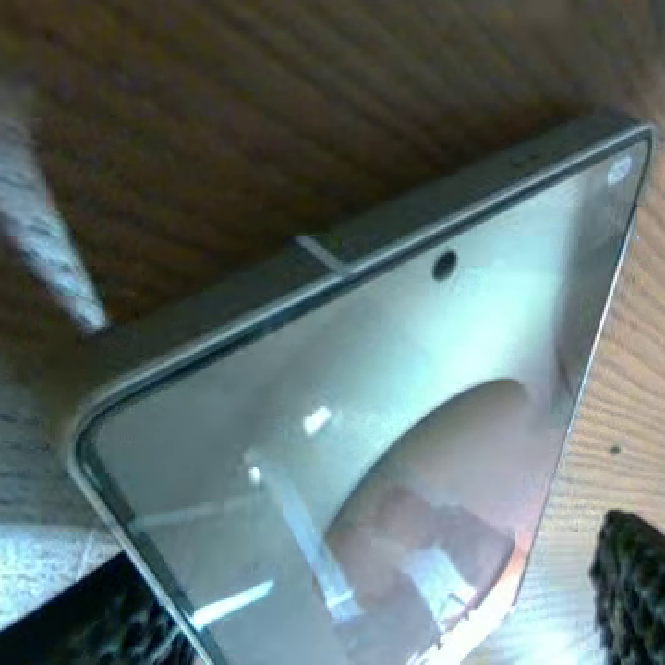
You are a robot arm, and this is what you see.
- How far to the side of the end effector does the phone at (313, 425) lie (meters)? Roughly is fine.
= 0.01 to the left
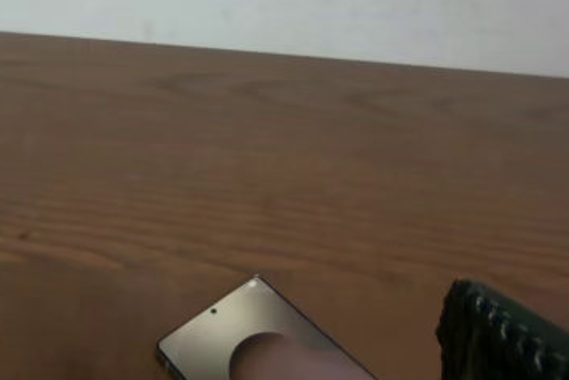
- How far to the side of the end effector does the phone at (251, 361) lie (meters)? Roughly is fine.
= 0.02 to the right
